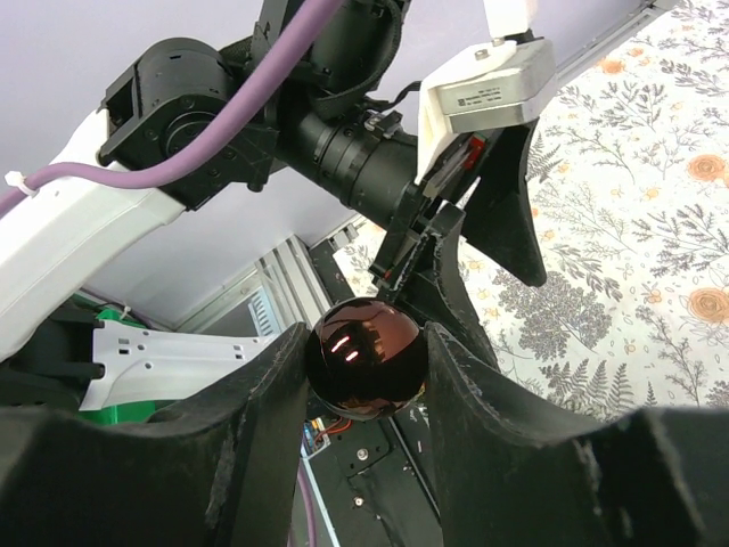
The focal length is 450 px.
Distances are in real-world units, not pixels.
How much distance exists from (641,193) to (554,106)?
0.667 ft

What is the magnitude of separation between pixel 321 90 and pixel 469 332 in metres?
0.156

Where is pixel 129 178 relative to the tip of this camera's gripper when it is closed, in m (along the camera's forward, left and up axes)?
(0.046, 0.104, 0.063)

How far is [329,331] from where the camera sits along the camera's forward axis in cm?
12.7

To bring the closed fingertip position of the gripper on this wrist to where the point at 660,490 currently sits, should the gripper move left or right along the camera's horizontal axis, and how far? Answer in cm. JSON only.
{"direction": "right", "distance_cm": 2.2}

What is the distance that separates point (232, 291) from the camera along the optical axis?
2.607ft

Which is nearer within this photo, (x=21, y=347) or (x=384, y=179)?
(x=384, y=179)

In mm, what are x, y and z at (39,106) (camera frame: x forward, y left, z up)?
(496, 371, 193)

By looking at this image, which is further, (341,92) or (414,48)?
(414,48)

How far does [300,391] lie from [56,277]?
9.93 inches

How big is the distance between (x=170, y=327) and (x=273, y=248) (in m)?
0.243

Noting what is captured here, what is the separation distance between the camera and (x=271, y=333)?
2.339ft

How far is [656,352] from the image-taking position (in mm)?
477

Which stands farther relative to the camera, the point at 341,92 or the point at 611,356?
the point at 611,356

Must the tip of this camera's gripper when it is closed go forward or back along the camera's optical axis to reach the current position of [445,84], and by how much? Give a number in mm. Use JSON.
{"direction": "forward", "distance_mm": 37}

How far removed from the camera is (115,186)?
203 mm

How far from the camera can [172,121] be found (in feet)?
0.718

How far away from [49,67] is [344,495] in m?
0.589

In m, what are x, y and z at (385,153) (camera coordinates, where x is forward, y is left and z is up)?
(0.251, -0.009, 0.070)

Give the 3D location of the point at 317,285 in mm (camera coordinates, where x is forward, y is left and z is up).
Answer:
(718, 83, -11)

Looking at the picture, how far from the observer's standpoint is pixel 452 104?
7.50 inches

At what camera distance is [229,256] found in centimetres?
76.5

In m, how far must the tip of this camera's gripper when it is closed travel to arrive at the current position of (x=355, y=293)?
0.531

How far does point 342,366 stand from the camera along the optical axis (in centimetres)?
12.2

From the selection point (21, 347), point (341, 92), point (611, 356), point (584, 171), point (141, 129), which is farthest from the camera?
point (584, 171)

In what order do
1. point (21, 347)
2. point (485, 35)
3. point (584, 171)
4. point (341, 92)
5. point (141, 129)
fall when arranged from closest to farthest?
1. point (141, 129)
2. point (341, 92)
3. point (21, 347)
4. point (584, 171)
5. point (485, 35)

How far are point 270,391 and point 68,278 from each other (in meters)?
0.248
